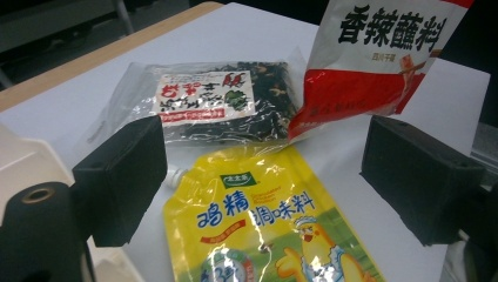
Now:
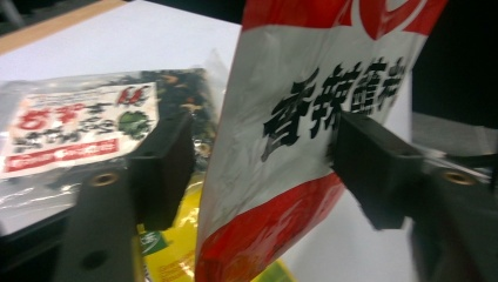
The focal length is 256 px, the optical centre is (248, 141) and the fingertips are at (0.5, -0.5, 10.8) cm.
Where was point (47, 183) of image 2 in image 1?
[180, 132]
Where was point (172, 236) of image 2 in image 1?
[259, 179]
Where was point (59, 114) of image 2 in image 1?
[184, 88]
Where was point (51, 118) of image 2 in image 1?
[179, 90]
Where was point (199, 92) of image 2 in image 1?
[283, 80]
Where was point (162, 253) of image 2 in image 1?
[253, 187]
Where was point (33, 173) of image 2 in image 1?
[172, 125]
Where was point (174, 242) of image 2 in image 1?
[261, 183]
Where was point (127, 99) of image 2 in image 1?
[230, 81]
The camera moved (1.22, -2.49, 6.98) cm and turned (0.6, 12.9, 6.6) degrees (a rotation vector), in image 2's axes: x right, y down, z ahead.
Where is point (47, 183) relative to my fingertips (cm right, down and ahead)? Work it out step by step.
In image 1: (180, 132)
Lens distortion: small
Corrected for the turn = (180, 132) rotated by (-0.6, -12.9, -6.6) degrees = (113, 146)
Shift in x = 113 − 47 = 66 px
Pixels from centre = 113 − 248 = -135 px
Depth = (focal length × move right − pixels from centre × move ahead) ÷ shift = (256 × 1.22 − (-135) × 6.98) ÷ 66 = (312.32 − (-942.3)) ÷ 66 = 1254.62 ÷ 66 = 19.0 cm
Right of the camera ≈ -15.2 cm
Down from the camera ≈ 3.2 cm
From the fingertips = (right, down, depth) − fingertips = (-15.2, 3.2, 19.0) − (0.5, -0.5, 10.8) = (-15.7, 3.7, 8.2) cm
Between the fingers? no
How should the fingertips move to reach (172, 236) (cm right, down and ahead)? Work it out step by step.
In image 1: (259, 179)
Lens distortion: small
Corrected for the turn = (259, 179) rotated by (-0.6, -12.9, -6.6) degrees = (206, 184)
Shift in y = 184 − 236 = -52 px
Pixels from centre = 184 − 141 = 43 px
Depth = (focal length × move down − pixels from centre × move ahead) ÷ shift = (256 × (-2.49) − 43 × 6.98) ÷ (-52) = (-637.44 − 300.14) ÷ (-52) = -937.58 ÷ (-52) = 18.0 cm
Right of the camera = (x − centre x) × depth ÷ focal length = (172 − 248) × 18.0 ÷ 256 = -5.3 cm
Down from the camera = (y − centre y) × depth ÷ focal length = (236 − 141) × 18.0 ÷ 256 = 6.7 cm
From the fingertips = (right, down, depth) − fingertips = (-5.3, 6.7, 18.0) − (0.5, -0.5, 10.8) = (-5.8, 7.2, 7.2) cm
Between the fingers? no
